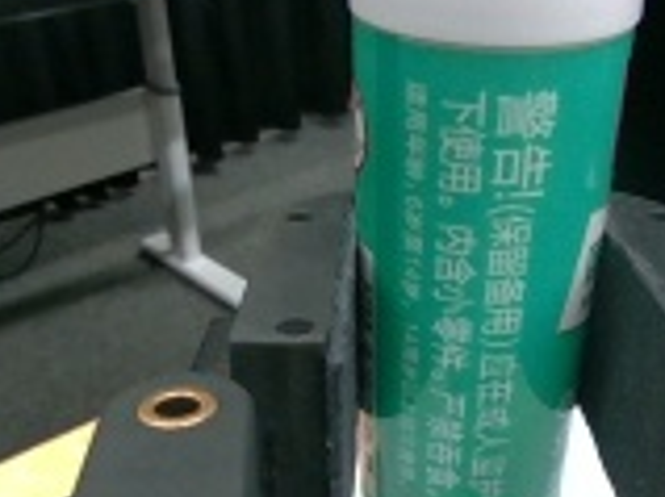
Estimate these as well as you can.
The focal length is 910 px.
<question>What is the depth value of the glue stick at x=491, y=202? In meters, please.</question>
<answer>0.088</answer>
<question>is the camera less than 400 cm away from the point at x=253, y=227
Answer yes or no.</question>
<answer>Yes</answer>
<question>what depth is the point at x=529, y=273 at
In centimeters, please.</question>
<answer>9.2</answer>
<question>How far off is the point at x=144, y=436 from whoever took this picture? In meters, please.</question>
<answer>0.071</answer>
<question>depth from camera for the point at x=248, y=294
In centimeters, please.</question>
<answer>8.8</answer>
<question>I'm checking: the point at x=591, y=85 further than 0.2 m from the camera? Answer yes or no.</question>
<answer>No</answer>
